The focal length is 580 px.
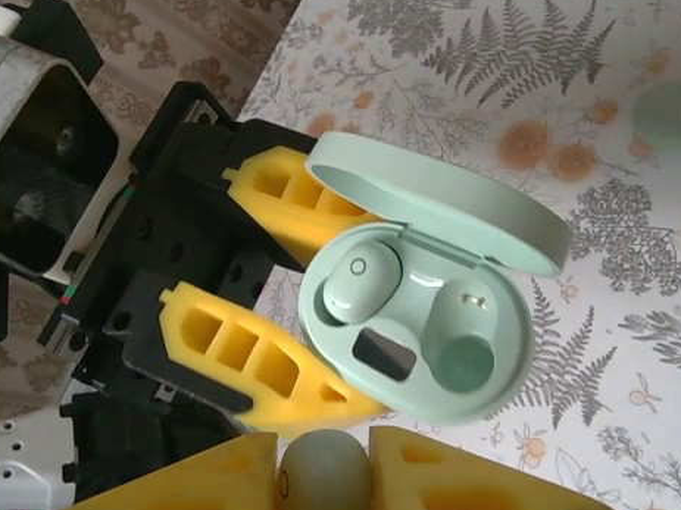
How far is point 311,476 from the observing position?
0.273 feet

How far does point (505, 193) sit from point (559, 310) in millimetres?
301

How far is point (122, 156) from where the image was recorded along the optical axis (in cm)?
17.6

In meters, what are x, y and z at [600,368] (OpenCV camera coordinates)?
(0.156, 0.068, 0.351)

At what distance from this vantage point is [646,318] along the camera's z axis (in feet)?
1.127

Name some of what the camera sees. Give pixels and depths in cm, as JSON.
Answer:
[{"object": "case", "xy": [509, 372], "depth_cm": 12.9}]

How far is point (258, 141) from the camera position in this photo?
0.165 m

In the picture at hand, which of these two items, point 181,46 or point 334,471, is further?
point 181,46

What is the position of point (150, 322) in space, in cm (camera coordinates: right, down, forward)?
(-5.0, 1.8, 14.9)

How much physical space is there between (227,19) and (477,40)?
350 mm

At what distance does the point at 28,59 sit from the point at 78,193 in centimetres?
3.7

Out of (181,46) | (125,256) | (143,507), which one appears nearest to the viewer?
(143,507)

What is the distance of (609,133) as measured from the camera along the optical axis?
388 mm

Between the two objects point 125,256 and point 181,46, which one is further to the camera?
point 181,46

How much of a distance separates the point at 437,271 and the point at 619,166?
0.295 metres

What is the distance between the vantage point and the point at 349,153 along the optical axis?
115 millimetres

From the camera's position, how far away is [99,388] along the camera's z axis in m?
0.175

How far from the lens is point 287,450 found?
0.088 m
